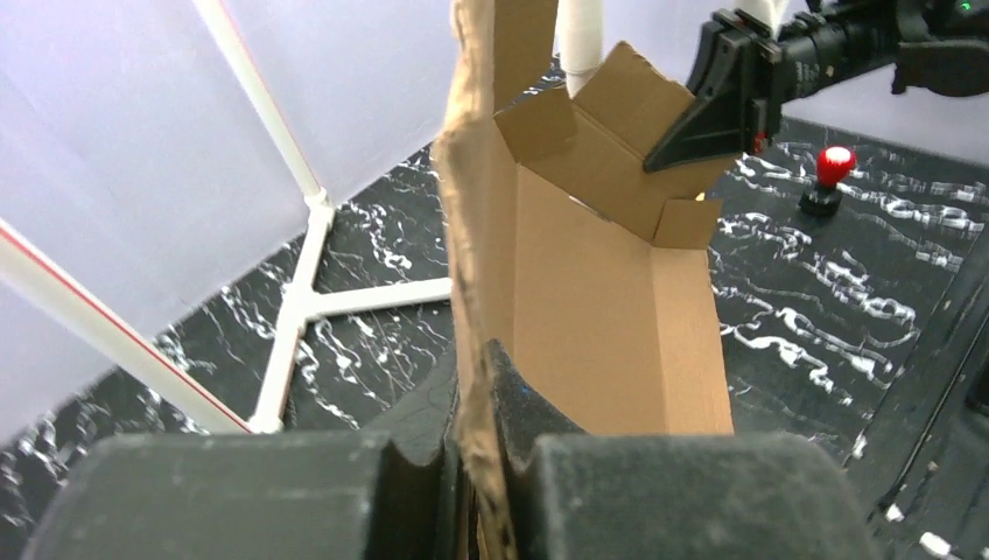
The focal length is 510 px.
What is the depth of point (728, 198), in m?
0.643
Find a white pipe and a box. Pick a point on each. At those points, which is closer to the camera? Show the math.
White pipe: pixel (39, 280), depth ~ 30.0 cm
Box: pixel (598, 228), depth ~ 47.7 cm
Comparison: 30.0 < 47.7
Answer: white pipe
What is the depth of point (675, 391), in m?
0.444
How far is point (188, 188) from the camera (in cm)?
63.7
